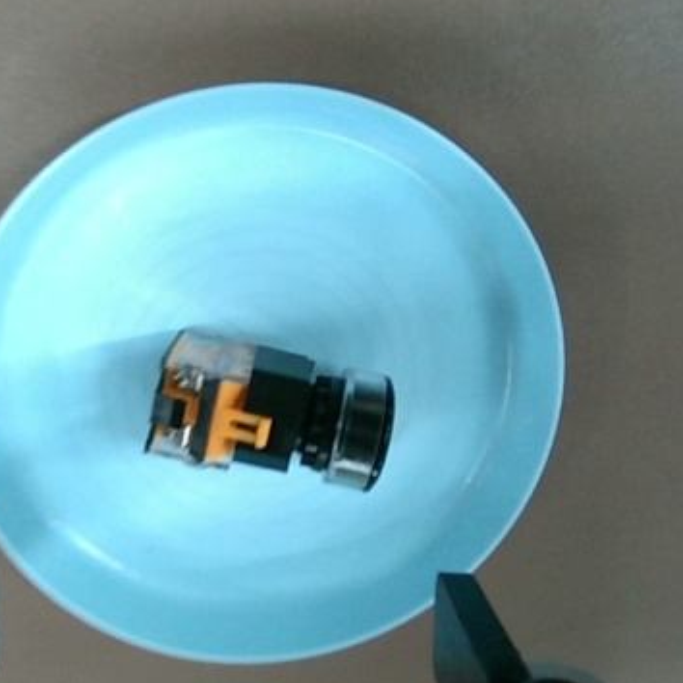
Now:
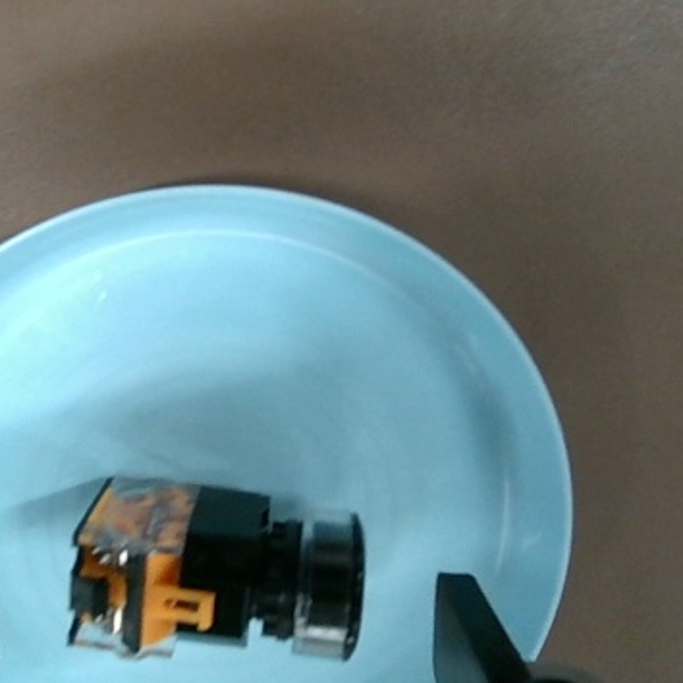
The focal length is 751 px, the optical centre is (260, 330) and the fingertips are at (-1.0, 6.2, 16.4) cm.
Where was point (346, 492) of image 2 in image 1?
[376, 366]
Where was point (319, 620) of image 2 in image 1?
[351, 455]
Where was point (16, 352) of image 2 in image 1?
[110, 218]
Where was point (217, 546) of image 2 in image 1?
[276, 383]
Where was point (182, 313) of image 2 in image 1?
[254, 196]
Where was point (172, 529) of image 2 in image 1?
[239, 367]
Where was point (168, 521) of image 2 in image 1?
[234, 363]
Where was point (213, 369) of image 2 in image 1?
[276, 247]
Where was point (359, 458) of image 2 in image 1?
[390, 337]
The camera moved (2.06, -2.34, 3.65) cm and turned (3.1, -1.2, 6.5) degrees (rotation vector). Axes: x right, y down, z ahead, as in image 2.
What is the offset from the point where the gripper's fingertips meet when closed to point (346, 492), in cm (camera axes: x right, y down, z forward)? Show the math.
Match in image 1: (376, 366)
Lens distortion: small
Corrected for the turn = (376, 366) rotated by (-3.1, 1.2, -6.5) degrees = (398, 393)
Parallax in y = 393 - 492 = -99 px
Pixels from centre = 393 - 330 = 63 px
Depth = (focal length * move down - pixels from centre * move ahead) / parallax = (751 * (-2.34) - 63 * 3.65) / (-99) = (-1757.34 - 229.95) / (-99) = -1987.29 / (-99) = 20.1 cm
Right of the camera = (x - centre x) * depth / focal length = (346 - 260) * 20.1 / 751 = 2.3 cm
Down from the camera = (y - centre y) * depth / focal length = (492 - 330) * 20.1 / 751 = 4.3 cm
Offset = (right, down, depth) - fingertips = (2.3, 4.3, 20.1) - (-1.0, 6.2, 16.4) = (3.3, -1.9, 3.7) cm
Between the fingers? no
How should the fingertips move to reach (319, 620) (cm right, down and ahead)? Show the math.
Match in image 1: (351, 455)
Lens distortion: small
Corrected for the turn = (351, 455) rotated by (-3.1, 1.2, -6.5) degrees = (384, 485)
Parallax in y = 485 - 620 = -135 px
Pixels from centre = 485 - 330 = 155 px
Depth = (focal length * move down - pixels from centre * move ahead) / parallax = (751 * (-2.34) - 155 * 3.65) / (-135) = (-1757.34 - 565.75) / (-135) = -2323.09 / (-135) = 17.2 cm
Right of the camera = (x - centre x) * depth / focal length = (319 - 260) * 17.2 / 751 = 1.4 cm
Down from the camera = (y - centre y) * depth / focal length = (620 - 330) * 17.2 / 751 = 6.6 cm
Offset = (right, down, depth) - fingertips = (1.4, 6.6, 17.2) - (-1.0, 6.2, 16.4) = (2.4, 0.4, 0.8) cm
Between the fingers? maybe
